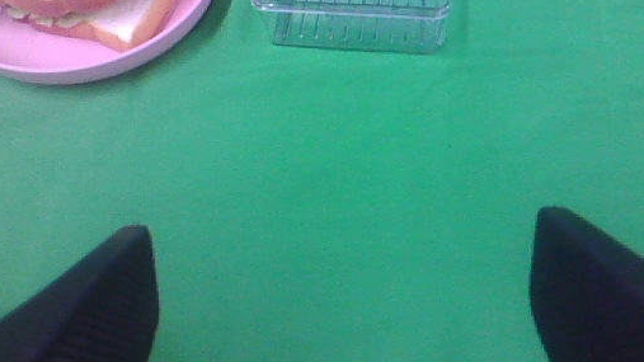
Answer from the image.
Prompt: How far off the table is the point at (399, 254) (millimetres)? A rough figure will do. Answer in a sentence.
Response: Its height is 0mm.

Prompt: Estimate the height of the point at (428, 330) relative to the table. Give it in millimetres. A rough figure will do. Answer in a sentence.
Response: It's 0mm up.

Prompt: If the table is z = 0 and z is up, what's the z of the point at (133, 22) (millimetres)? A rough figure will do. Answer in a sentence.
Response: Its height is 23mm.

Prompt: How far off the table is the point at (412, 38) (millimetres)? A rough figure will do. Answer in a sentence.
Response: Its height is 15mm.

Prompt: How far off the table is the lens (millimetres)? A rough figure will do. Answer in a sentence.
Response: It's 349mm up.

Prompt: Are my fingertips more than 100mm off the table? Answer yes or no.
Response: yes

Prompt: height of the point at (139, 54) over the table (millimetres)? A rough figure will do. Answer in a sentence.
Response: It's 22mm up.

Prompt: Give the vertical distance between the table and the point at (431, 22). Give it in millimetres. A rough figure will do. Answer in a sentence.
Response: Its height is 31mm.

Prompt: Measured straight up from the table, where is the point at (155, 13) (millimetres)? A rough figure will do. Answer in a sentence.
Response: It's 16mm up.

